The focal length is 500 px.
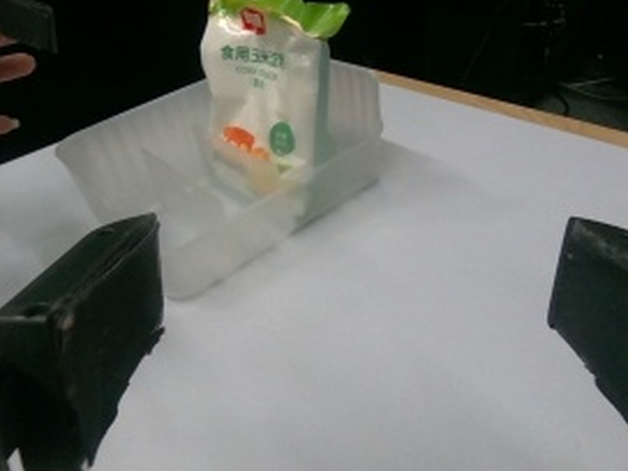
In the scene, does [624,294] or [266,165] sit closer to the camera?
[624,294]

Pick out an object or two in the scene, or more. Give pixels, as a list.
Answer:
- clear plastic divided container (165, 176)

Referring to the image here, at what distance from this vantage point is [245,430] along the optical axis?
0.893 feet

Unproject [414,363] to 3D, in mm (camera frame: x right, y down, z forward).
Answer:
(58, 74, 292)

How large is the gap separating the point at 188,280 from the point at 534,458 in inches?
8.93

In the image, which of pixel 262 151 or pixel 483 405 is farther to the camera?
pixel 262 151

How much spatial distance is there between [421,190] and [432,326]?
0.150m

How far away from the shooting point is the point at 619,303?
0.255 feet

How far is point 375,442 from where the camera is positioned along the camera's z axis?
0.258 m

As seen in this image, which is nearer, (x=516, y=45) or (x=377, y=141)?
(x=377, y=141)

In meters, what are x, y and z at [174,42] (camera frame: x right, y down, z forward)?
(-0.337, -0.465, 1.188)

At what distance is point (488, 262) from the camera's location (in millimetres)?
349

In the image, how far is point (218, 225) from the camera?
33.2cm

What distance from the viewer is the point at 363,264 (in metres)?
0.364

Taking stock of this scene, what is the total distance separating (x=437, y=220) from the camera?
39.2 centimetres

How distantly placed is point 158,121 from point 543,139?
1.140 feet

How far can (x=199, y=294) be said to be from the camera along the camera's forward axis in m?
0.360

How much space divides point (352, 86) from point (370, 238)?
13.8 cm
